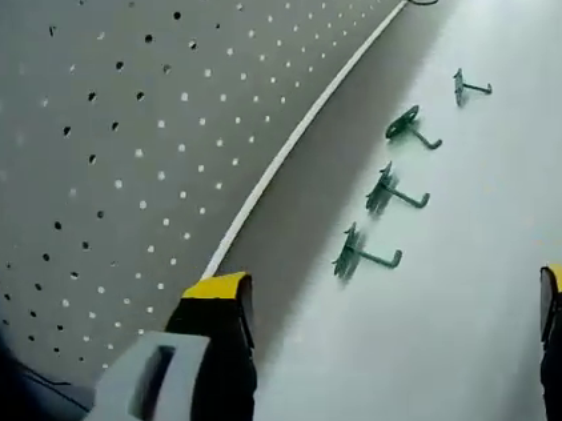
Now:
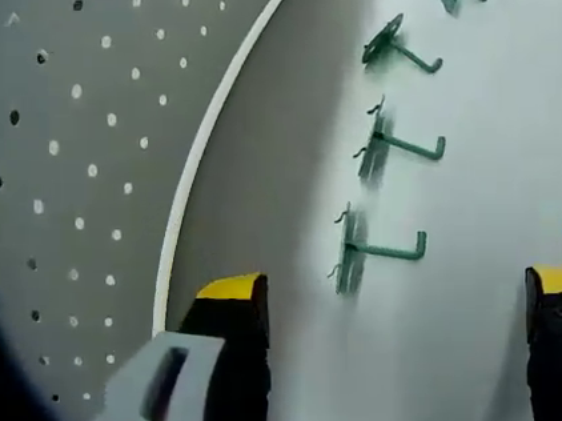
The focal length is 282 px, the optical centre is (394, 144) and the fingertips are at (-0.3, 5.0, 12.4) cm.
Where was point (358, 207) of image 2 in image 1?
[362, 229]
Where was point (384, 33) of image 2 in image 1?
[403, 118]
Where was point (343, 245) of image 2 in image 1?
[344, 247]
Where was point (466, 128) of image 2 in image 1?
[449, 190]
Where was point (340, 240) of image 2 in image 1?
[343, 243]
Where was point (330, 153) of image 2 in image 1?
[349, 202]
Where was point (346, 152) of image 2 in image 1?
[362, 195]
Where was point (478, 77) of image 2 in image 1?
[468, 155]
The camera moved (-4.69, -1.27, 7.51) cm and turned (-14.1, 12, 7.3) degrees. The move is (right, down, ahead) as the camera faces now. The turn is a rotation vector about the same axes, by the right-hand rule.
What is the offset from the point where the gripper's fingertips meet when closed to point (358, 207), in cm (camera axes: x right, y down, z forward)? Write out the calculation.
Match in image 1: (362, 229)
Lens distortion: small
Corrected for the turn = (362, 229) rotated by (14.1, -12, -7.3) degrees = (309, 166)
Parallax in x = 309 − 358 = -49 px
Pixels from centre = 309 − 394 = -85 px
Depth = (focal length × move right − pixels from centre × move ahead) ÷ parallax = (282 × (-4.69) − (-85) × 7.51) ÷ (-49) = (-1322.58 − (-638.35)) ÷ (-49) = -684.23 ÷ (-49) = 14.0 cm
Right of the camera = (x − centre x) × depth ÷ focal length = (358 − 394) × 14.0 ÷ 282 = -1.8 cm
Down from the camera = (y − centre y) × depth ÷ focal length = (207 − 144) × 14.0 ÷ 282 = 3.1 cm
From the fingertips = (right, down, depth) − fingertips = (-1.8, 3.1, 14.0) − (-0.3, 5.0, 12.4) = (-1.5, -1.9, 1.6) cm
Would the fingertips close on that exact spot? no
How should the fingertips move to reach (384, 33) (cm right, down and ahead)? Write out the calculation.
Match in image 1: (403, 118)
Lens distortion: small
Corrected for the turn = (403, 118) rotated by (14.1, -12, -7.3) degrees = (334, 47)
Parallax in x = 334 − 384 = -50 px
Pixels from centre = 334 − 394 = -60 px
Depth = (focal length × move right − pixels from centre × move ahead) ÷ parallax = (282 × (-4.69) − (-60) × 7.51) ÷ (-50) = (-1322.58 − (-450.6)) ÷ (-50) = -871.98 ÷ (-50) = 17.4 cm
Right of the camera ≈ -0.7 cm
Down from the camera ≈ -7.2 cm
From the fingertips = (right, down, depth) − fingertips = (-0.7, -7.2, 17.4) − (-0.3, 5.0, 12.4) = (-0.4, -12.2, 5.0) cm
Would the fingertips close on that exact spot? no
